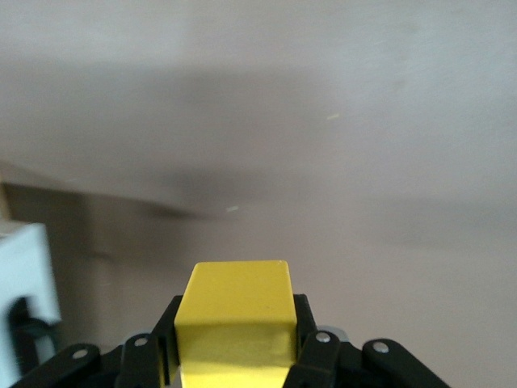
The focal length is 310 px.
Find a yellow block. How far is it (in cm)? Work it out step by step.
Position in the image: (236, 317)
Edge pixels: (174, 324), (296, 324)
Apparent span = 296 - 174 = 122 px
Real span: about 5.0 cm
Distance from the camera = focal length * real span / apparent span = 310 * 5.0 / 122 = 12.7 cm
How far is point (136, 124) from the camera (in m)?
0.347
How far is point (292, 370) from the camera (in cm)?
8.9
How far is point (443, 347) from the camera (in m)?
0.387
